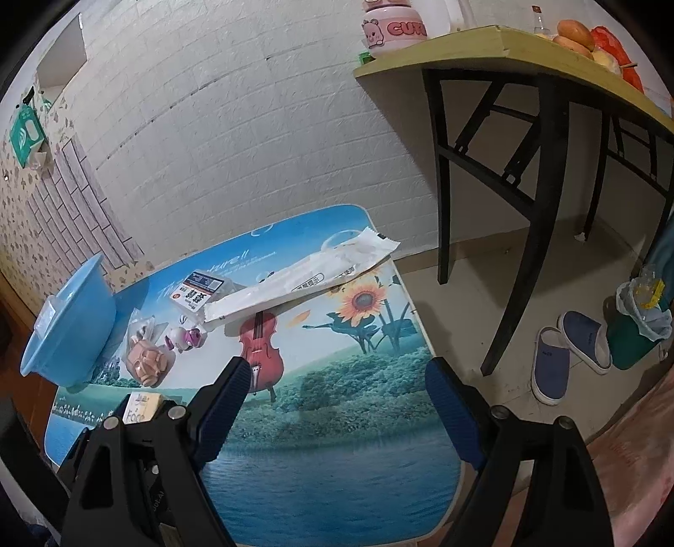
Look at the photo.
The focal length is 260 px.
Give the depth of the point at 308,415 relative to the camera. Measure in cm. The point at 308,415 is at a depth of 14.4 cm.
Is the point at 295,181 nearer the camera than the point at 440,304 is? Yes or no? yes
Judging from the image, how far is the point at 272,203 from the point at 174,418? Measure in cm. The point at 272,203 and the point at 174,418 sit about 76.0 cm from each other.
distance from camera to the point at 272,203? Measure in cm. From the lens, the point at 272,203 is about 74.4 cm away.
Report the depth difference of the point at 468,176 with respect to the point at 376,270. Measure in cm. Subtracting the depth of the point at 376,270 from that of the point at 468,176 gives 50.0 cm.
